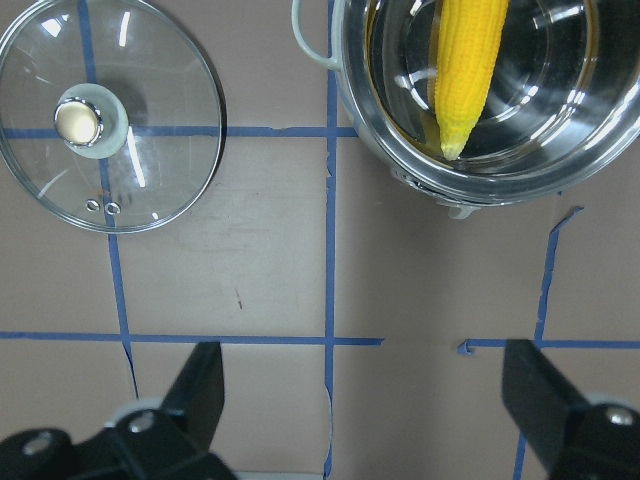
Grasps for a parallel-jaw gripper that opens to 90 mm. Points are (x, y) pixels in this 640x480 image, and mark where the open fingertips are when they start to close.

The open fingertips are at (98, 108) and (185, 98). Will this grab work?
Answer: No

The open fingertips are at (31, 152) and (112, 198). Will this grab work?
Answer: No

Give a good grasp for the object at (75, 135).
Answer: [[50, 124], [136, 119]]

